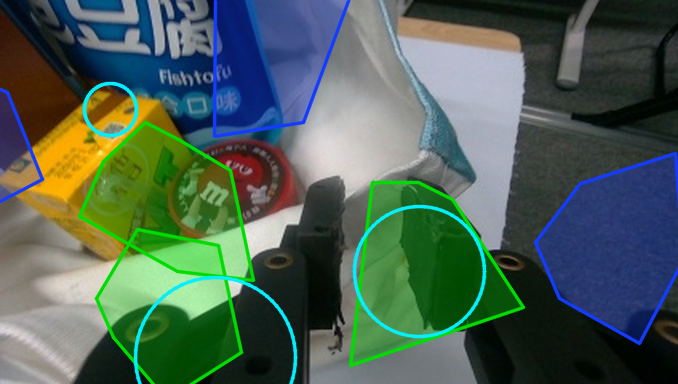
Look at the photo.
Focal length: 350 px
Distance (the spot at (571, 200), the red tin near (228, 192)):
107.3 cm
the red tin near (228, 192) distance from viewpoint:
17.4 cm
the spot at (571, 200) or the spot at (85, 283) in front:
The spot at (85, 283)
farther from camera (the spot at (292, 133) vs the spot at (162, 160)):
The spot at (292, 133)
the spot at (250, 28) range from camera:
16.9 cm
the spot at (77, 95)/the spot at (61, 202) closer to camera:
The spot at (61, 202)
